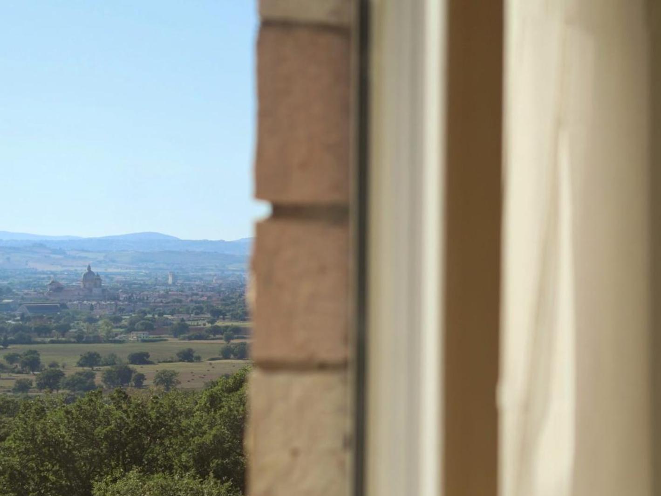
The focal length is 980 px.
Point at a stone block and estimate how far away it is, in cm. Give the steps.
Location: (303, 114)
Endpoints: (303, 25), (305, 204)
Size in pixels = sqrt((305 - 303)^2 + (204 - 25)^2) = 179 px
Physical size: about 6.5 cm
Depth = focal length * physical size / size in pixels = 980 * 6.5 / 179 = 35.6 cm
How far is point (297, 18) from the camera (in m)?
0.356
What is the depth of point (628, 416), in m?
0.333
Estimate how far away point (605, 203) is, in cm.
33.3
